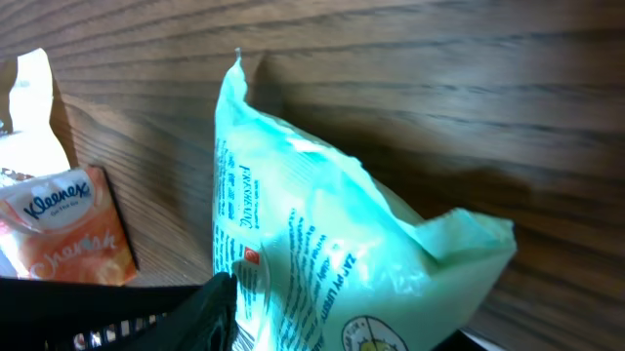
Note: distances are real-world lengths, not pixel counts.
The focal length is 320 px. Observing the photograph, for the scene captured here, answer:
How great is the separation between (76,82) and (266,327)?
16.6cm

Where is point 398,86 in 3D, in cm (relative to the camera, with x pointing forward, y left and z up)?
(7.5, -2.1, 2.1)

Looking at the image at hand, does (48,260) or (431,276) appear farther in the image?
(48,260)

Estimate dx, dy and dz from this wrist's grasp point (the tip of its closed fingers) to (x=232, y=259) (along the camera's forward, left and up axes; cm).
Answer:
(0.5, 2.4, 0.8)

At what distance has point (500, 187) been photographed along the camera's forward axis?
70mm

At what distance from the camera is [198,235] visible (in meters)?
0.149

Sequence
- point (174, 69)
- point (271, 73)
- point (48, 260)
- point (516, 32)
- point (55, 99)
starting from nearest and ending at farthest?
point (516, 32)
point (271, 73)
point (174, 69)
point (48, 260)
point (55, 99)

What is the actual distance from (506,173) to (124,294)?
0.129m

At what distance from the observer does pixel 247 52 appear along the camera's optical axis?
98 mm

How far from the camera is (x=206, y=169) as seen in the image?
0.422ft

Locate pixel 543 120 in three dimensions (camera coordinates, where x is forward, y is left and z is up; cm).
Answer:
(6.2, -4.6, 1.1)

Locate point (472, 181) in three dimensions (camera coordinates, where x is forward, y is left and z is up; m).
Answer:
(0.073, -0.038, -0.002)

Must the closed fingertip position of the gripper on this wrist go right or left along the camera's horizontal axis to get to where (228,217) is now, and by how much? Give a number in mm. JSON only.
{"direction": "left", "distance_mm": 25}

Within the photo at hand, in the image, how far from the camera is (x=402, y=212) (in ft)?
0.229

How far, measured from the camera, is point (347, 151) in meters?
0.089

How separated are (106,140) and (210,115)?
9.3 centimetres

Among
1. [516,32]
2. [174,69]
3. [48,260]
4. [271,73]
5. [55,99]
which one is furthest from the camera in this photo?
[55,99]

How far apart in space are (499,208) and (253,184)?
63 millimetres

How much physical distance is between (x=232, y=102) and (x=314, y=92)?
25 mm

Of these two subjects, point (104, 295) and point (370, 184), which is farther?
point (104, 295)

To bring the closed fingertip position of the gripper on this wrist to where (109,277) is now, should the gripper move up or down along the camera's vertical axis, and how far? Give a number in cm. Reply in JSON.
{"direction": "down", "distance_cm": 2.8}

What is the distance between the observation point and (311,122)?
0.304 ft

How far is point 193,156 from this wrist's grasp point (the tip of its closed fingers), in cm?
7.3

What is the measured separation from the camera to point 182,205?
0.148m

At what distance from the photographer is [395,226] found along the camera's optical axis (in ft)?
0.221

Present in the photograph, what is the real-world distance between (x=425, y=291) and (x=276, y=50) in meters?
0.074

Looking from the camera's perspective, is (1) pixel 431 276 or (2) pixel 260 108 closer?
(1) pixel 431 276
